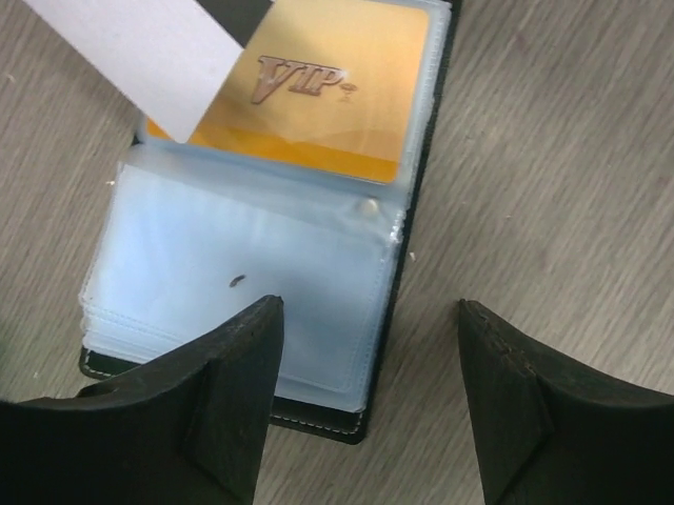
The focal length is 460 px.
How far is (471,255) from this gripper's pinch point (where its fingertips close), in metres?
0.04

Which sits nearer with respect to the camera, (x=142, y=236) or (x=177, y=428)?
(x=177, y=428)

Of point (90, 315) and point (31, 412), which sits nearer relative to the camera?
point (31, 412)

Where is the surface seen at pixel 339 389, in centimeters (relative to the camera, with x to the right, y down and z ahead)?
(0.1, 4.4, 14.7)

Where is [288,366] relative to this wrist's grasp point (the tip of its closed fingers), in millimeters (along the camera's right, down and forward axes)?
(-27, 19, 2)

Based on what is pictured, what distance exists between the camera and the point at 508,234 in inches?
5.79

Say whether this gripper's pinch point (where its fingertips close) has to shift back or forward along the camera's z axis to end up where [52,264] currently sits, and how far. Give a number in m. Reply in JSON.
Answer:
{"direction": "forward", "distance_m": 0.028}

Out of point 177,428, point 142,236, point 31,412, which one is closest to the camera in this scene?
point 31,412

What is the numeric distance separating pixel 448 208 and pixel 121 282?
0.371 ft

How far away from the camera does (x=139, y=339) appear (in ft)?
0.52

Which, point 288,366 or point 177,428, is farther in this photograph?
point 288,366

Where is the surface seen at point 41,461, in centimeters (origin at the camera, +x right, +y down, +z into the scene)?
(-3.1, 2.2, 5.1)

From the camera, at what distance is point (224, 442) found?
0.318 feet

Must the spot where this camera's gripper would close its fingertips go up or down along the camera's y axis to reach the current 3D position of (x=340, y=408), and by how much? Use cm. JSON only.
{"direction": "down", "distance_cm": 3.2}

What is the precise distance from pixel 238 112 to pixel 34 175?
0.09 metres

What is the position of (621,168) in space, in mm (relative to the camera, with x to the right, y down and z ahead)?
(93, -27, 140)

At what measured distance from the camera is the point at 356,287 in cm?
14.6

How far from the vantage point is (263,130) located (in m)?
0.15

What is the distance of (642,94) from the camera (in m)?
0.14

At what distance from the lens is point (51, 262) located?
6.96 inches

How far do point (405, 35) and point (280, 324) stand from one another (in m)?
0.10

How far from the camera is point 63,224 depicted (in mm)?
176

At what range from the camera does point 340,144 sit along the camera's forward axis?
14.4 centimetres

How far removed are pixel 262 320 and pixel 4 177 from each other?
0.12m

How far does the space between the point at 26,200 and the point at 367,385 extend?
0.14m

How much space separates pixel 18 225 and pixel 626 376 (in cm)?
22.2

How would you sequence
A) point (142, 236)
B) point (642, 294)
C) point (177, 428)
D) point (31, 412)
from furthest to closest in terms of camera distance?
point (142, 236)
point (642, 294)
point (177, 428)
point (31, 412)
